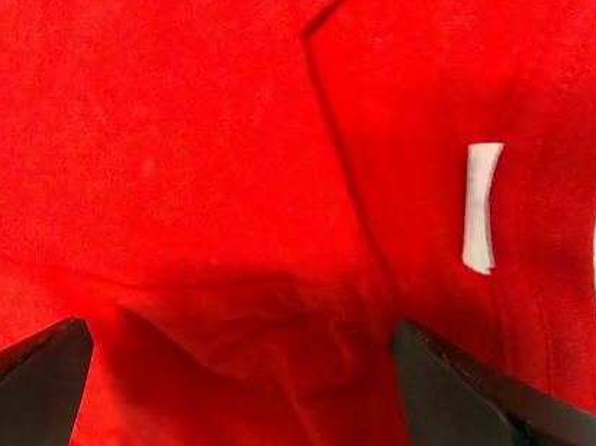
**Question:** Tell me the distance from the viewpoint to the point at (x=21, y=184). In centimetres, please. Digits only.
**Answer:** 15.8

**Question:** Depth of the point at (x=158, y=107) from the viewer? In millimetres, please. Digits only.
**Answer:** 146

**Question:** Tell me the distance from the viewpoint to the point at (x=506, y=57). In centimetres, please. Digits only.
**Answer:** 12.9

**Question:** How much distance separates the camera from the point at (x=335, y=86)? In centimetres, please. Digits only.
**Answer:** 13.9

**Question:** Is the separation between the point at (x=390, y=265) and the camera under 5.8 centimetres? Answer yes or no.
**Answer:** No

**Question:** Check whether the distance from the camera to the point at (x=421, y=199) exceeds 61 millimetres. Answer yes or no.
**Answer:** Yes

